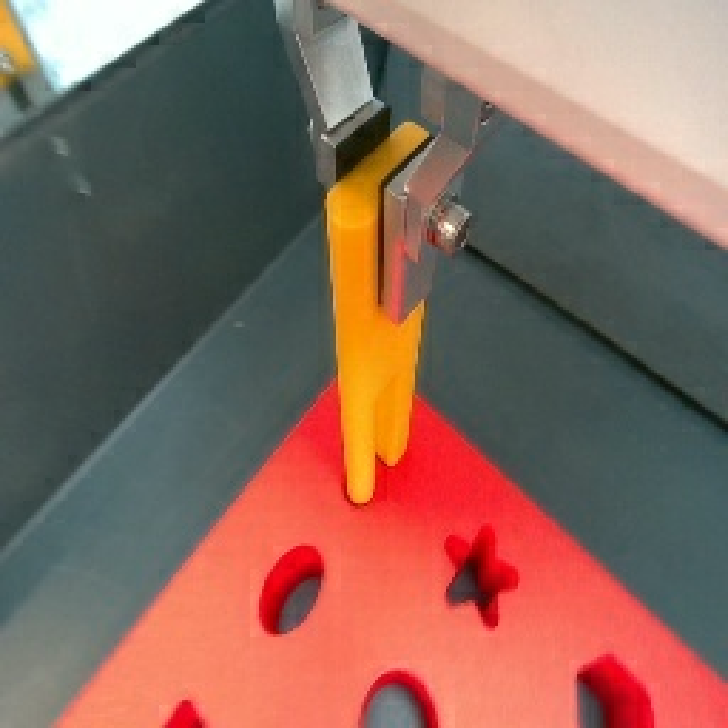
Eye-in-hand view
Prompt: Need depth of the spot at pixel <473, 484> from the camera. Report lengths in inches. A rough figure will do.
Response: 10

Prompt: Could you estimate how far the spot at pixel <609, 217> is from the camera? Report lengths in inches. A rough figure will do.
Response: 13

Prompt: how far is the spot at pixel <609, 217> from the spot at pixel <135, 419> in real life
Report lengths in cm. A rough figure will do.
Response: 36

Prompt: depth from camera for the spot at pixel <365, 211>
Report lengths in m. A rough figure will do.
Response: 0.12

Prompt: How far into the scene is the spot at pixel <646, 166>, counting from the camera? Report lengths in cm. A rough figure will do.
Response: 6

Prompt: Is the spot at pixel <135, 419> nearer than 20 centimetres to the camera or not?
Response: No.

